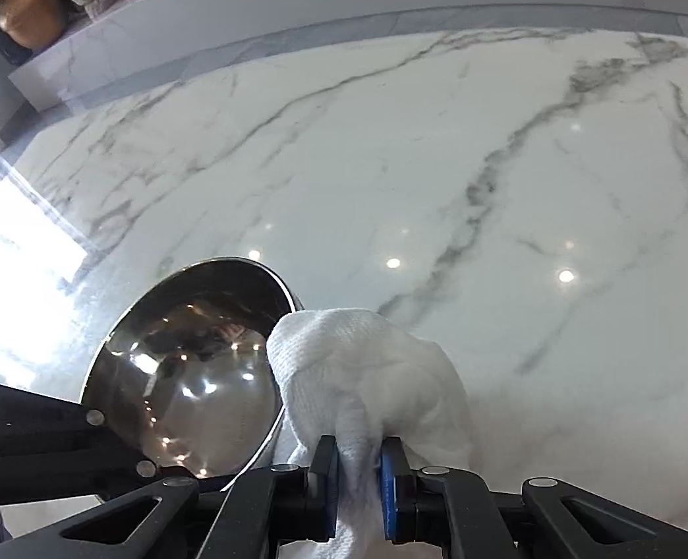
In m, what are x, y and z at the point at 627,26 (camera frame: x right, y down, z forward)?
(0.723, -0.685, 1.011)

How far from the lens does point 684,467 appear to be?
0.17 metres

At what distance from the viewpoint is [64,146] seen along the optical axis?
627 mm

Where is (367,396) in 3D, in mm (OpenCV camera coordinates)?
(7, 33, 138)

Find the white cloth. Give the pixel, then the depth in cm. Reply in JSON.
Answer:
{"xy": [370, 374], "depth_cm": 14.3}

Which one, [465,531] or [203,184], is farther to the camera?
[203,184]

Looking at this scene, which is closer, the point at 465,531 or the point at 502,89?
the point at 465,531

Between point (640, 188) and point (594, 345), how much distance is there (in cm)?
11.5

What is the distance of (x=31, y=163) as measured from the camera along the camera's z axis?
0.65 m

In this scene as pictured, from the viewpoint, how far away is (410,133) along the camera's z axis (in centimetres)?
35.7

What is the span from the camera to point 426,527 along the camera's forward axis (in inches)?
3.55

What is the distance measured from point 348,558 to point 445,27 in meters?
1.37

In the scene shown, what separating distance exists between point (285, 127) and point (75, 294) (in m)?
0.24

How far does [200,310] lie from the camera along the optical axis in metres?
0.22

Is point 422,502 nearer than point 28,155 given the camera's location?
Yes

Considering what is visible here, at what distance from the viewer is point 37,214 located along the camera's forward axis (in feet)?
1.76

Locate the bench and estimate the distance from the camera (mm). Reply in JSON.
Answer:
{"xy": [561, 163], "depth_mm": 294}

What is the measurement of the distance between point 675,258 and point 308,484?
240 millimetres

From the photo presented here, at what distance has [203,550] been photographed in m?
0.06
